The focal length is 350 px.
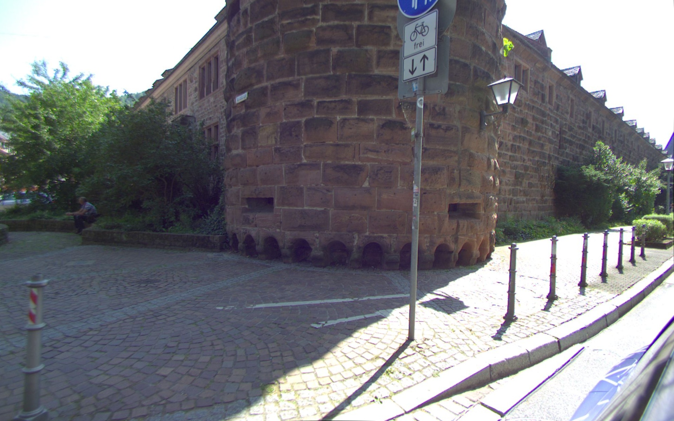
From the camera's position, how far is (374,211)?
21.7ft

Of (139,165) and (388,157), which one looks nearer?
(388,157)

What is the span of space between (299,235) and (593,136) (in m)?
26.9

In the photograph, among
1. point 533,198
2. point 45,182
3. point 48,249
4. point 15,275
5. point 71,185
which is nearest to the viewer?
point 15,275

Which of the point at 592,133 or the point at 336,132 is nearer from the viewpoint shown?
the point at 336,132

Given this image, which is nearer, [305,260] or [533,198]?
[305,260]

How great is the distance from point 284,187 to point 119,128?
679 centimetres

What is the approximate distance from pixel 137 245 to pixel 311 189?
5198 mm

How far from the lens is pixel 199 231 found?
29.6ft

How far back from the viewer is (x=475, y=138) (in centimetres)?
729

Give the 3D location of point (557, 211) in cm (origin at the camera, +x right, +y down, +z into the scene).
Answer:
(1328, 29, 2053)

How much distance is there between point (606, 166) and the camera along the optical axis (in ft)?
67.1

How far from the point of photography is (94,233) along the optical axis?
917 centimetres

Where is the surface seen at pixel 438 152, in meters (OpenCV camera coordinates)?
(2.05, -1.01, 6.76)

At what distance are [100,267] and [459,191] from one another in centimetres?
707

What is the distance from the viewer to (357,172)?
256 inches

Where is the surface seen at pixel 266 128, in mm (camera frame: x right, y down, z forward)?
(-1376, -1570, 7275)

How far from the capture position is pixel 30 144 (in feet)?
47.7

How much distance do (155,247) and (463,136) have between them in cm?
768

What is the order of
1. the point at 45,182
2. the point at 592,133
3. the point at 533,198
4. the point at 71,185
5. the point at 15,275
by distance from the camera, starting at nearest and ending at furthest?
the point at 15,275 → the point at 45,182 → the point at 71,185 → the point at 533,198 → the point at 592,133

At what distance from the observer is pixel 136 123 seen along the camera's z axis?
31.0 ft

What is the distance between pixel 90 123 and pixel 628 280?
63.6 feet

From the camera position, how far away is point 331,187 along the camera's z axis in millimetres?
6721
